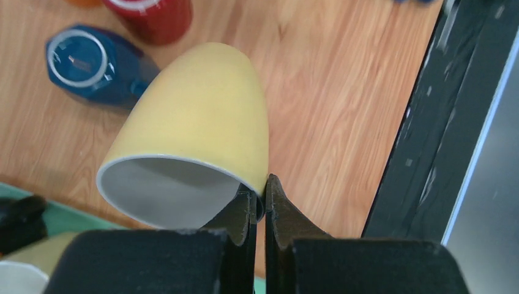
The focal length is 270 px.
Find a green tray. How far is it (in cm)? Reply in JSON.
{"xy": [65, 218], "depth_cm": 33.3}
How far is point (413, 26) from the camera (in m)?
0.37
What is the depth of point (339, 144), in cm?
36.9
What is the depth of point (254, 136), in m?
0.13
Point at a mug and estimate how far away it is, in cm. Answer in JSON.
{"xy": [188, 151], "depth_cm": 10.5}
